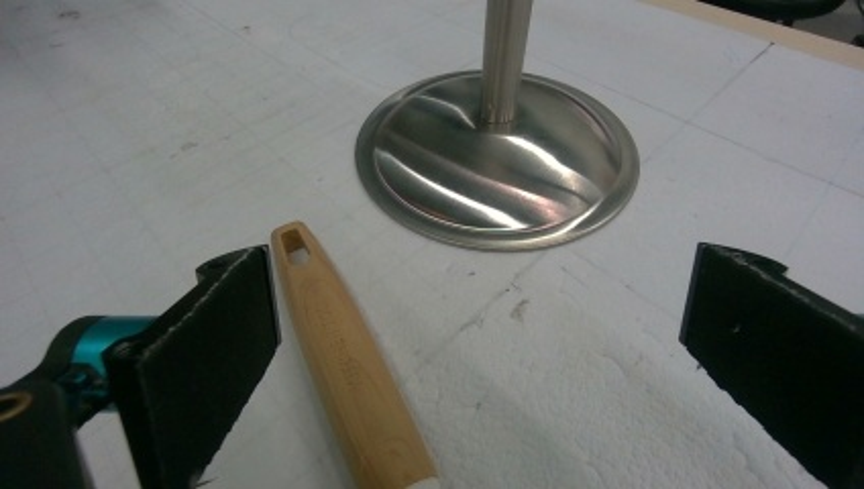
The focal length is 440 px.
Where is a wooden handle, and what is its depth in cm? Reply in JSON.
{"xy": [380, 439], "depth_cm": 12.4}
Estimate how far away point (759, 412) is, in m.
0.071
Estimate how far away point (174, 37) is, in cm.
33.2
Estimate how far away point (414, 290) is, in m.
0.178
